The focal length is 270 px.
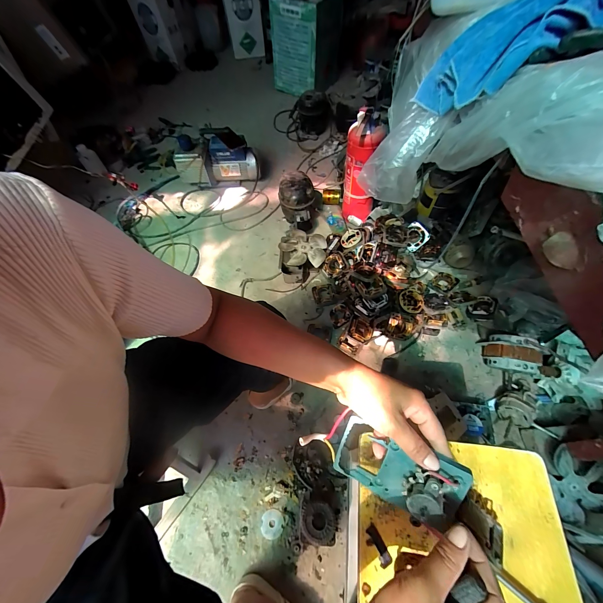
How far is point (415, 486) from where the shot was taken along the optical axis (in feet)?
0.909

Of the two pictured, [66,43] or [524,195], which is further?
[66,43]

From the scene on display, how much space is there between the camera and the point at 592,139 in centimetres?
27.4

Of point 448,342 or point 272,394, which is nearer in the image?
point 272,394

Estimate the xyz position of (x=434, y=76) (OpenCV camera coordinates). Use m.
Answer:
(0.234, -0.395, 0.473)

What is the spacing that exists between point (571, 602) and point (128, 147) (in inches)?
79.74

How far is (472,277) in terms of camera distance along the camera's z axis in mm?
994

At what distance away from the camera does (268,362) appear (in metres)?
0.344

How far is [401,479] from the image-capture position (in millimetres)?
299

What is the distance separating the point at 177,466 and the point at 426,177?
134.1cm

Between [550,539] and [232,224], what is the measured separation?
124.2 centimetres

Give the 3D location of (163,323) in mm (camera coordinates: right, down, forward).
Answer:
(-151, 24, 296)

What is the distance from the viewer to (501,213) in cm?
102.2

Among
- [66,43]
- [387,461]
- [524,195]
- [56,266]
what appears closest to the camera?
[56,266]

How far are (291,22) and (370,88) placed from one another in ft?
1.654

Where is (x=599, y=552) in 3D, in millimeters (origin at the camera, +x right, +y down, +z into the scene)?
(686, 578, 621)

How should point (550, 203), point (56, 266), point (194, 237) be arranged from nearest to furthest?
point (56, 266), point (550, 203), point (194, 237)

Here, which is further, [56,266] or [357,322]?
[357,322]

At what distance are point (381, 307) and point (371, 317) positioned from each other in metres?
0.046

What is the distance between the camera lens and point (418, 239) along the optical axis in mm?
949

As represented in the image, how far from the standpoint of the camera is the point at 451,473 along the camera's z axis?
0.894 ft

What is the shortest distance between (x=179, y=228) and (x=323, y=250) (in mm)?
674

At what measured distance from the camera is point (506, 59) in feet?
1.249
